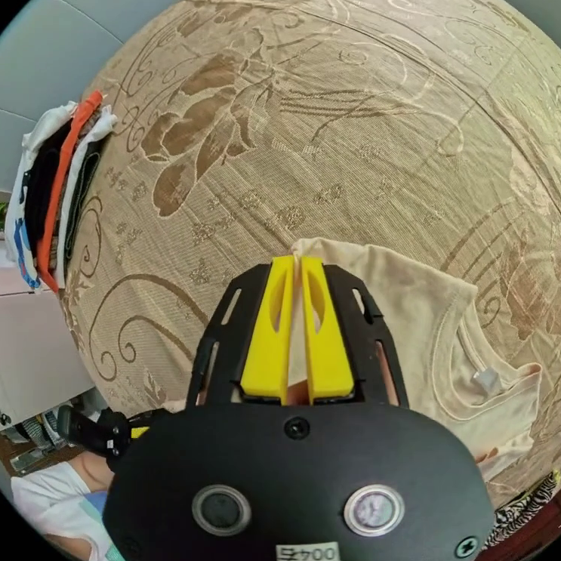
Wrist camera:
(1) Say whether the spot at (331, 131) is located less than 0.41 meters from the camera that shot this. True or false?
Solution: True
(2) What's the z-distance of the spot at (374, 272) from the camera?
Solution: Approximately 0.222 meters
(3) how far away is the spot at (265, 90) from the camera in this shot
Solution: Approximately 0.249 meters
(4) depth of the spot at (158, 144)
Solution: Approximately 0.312 meters
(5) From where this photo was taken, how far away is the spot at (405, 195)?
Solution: Approximately 0.210 meters
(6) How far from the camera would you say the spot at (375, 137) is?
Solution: Approximately 0.212 meters
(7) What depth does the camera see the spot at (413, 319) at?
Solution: Approximately 0.214 meters
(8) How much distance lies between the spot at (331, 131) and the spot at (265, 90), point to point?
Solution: Approximately 0.140 meters
